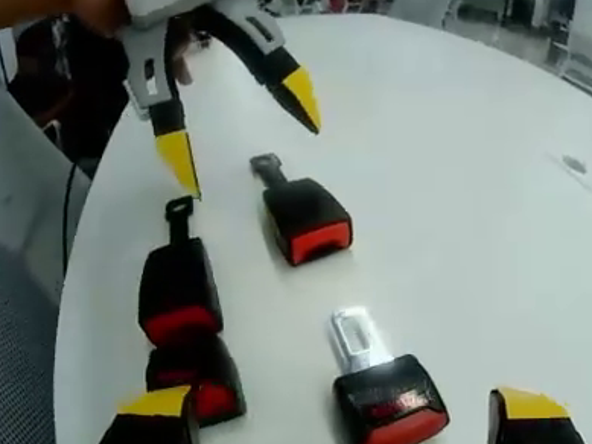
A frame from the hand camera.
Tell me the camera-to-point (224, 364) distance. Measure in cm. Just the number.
15.6

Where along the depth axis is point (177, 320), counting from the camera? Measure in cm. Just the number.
17.5

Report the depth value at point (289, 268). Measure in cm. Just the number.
24.0

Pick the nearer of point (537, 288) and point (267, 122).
point (537, 288)

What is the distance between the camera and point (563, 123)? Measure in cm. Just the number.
45.3

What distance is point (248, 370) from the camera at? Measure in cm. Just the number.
17.9

